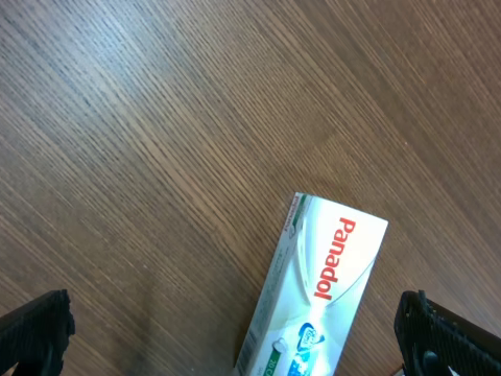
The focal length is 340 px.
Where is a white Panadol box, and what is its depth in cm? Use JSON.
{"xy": [331, 238], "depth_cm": 19.0}
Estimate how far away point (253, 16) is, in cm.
19.6
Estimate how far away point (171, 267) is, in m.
0.199
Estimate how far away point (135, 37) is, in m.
0.186
